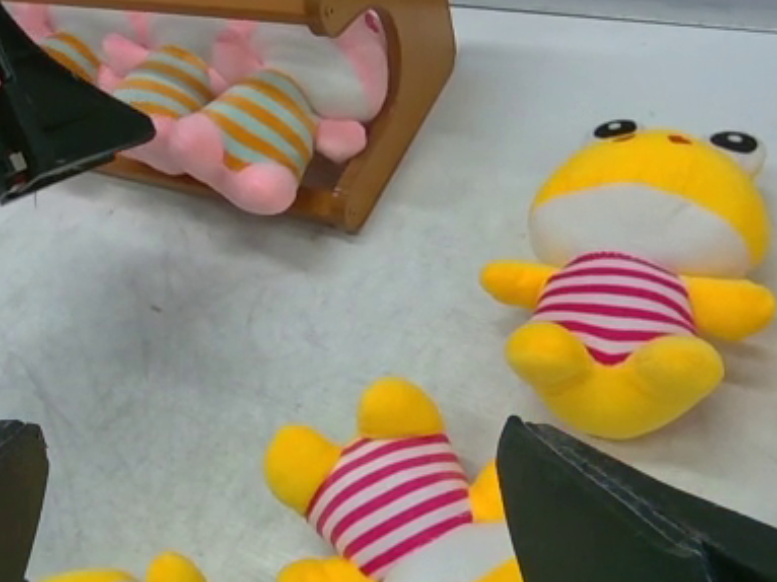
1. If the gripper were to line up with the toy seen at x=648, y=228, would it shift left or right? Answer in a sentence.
With the gripper as reference, the toy seen at x=648, y=228 sits to the right.
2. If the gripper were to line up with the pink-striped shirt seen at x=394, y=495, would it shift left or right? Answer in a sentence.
With the gripper as reference, the pink-striped shirt seen at x=394, y=495 sits to the right.
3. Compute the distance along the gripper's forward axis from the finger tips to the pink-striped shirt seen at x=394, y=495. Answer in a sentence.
The along-axis distance from the fingertips to the pink-striped shirt seen at x=394, y=495 works out to 10.0 centimeters.
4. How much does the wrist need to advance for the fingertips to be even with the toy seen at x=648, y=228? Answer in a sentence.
The axial distance from the jaws to the toy seen at x=648, y=228 is 21.8 centimeters.
